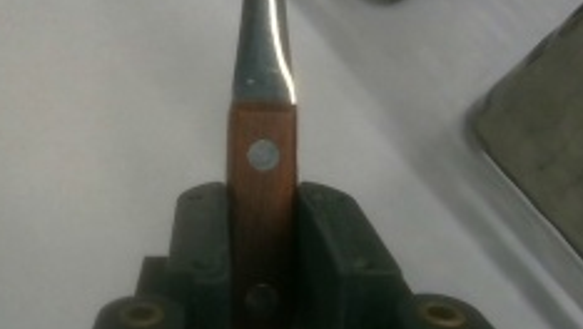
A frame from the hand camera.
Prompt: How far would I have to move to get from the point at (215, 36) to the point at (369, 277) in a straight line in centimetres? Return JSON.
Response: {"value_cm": 14.1}

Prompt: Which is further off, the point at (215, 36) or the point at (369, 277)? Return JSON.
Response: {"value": "point at (215, 36)"}

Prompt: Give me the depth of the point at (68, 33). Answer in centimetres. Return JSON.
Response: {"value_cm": 18.6}

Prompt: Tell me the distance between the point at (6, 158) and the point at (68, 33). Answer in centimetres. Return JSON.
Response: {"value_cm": 5.0}

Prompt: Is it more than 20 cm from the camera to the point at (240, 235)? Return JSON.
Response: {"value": false}

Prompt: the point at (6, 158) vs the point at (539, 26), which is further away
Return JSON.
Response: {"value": "point at (539, 26)"}

